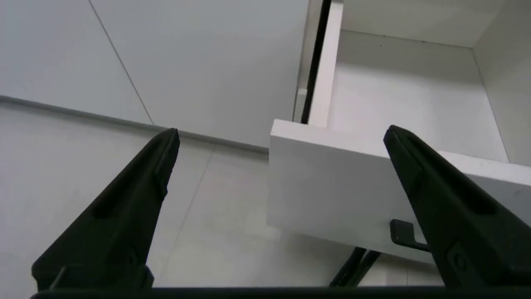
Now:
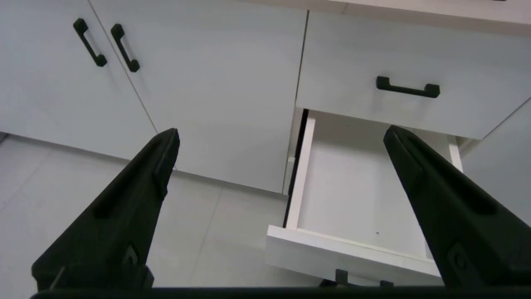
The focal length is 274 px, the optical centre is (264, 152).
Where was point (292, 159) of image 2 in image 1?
[304, 91]
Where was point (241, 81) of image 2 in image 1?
out of view
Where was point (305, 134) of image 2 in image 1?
[330, 23]
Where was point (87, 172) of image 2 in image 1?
[48, 136]
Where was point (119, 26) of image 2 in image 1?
out of view
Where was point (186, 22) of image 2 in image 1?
out of view
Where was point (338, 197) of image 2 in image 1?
[377, 132]
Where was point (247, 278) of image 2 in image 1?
[244, 265]
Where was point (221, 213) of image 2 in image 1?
[212, 184]
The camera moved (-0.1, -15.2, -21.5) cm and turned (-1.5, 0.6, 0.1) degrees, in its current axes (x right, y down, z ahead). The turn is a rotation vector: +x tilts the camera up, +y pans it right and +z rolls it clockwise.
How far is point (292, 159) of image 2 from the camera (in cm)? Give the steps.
In image 1: (304, 91)
Lens distortion: small
With the camera's turn undone = (304, 91) rotated by (1.5, -0.6, -0.1) degrees = (301, 83)
Shift in y = 83 − 159 = -76 px
Pixels from centre = 83 − 152 = -69 px
Depth = (focal length × move down − pixels from centre × move ahead) ÷ shift = (274 × (-15.2) − (-69) × (-21.5)) ÷ (-76) = (-4164.8 − 1483.5) ÷ (-76) = -5648.3 ÷ (-76) = 74.3 cm
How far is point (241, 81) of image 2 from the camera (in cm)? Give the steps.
In image 1: out of view, so can't triangulate
Estimated depth ≈ 56.3 cm
